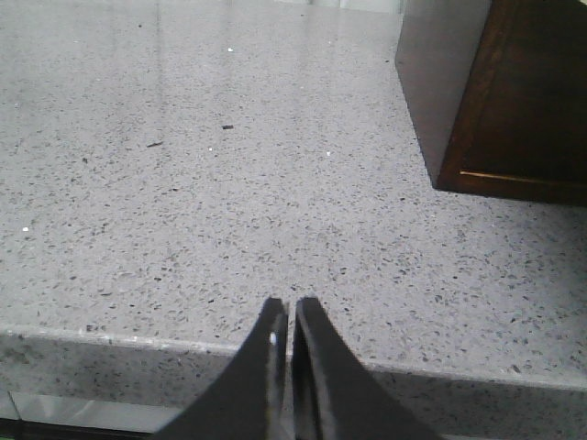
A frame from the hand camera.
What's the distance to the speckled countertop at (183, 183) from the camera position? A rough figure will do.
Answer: 26cm.
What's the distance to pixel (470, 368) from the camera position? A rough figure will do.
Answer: 17cm.
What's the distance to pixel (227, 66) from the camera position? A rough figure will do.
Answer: 42cm.
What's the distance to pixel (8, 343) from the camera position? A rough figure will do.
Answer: 17cm.
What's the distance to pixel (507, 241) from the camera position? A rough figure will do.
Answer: 23cm.
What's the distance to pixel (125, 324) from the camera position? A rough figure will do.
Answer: 17cm.
